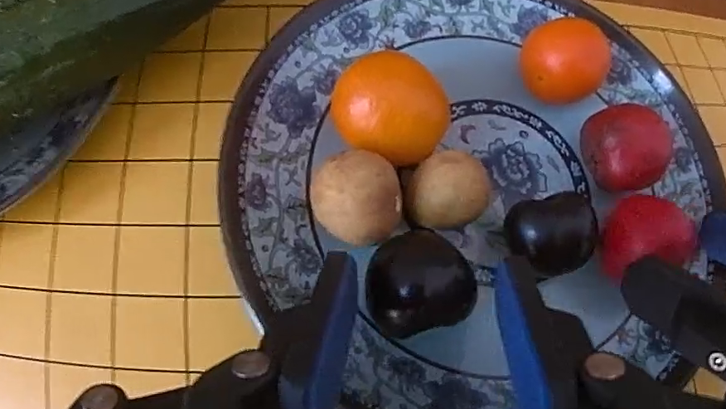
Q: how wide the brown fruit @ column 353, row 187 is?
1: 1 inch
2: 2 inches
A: 1
